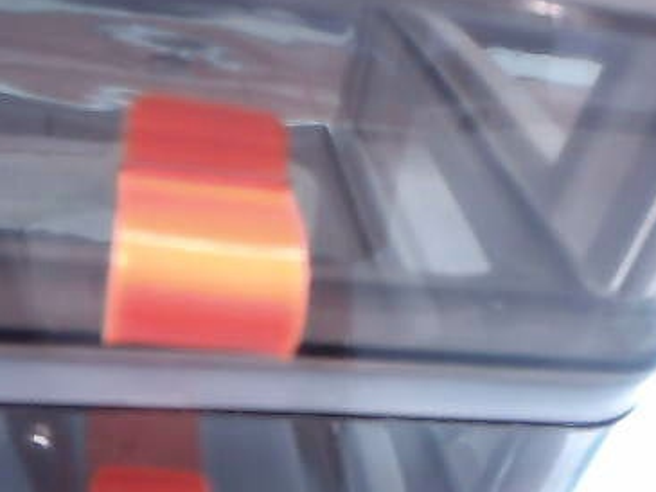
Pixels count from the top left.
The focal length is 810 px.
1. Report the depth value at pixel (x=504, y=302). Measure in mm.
Around 98 mm.
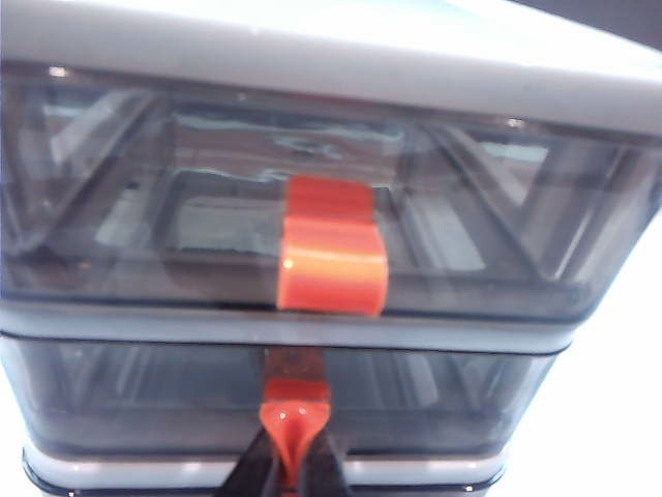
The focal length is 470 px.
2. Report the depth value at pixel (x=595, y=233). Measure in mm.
Around 93 mm.
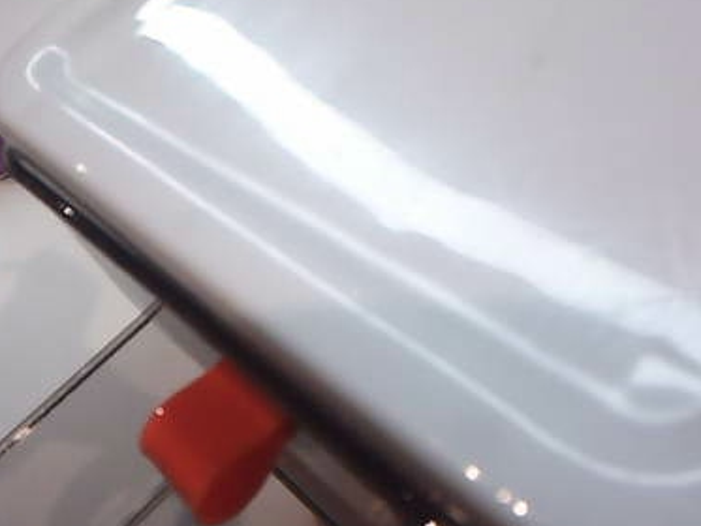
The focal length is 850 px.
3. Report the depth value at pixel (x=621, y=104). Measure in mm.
Around 87 mm.
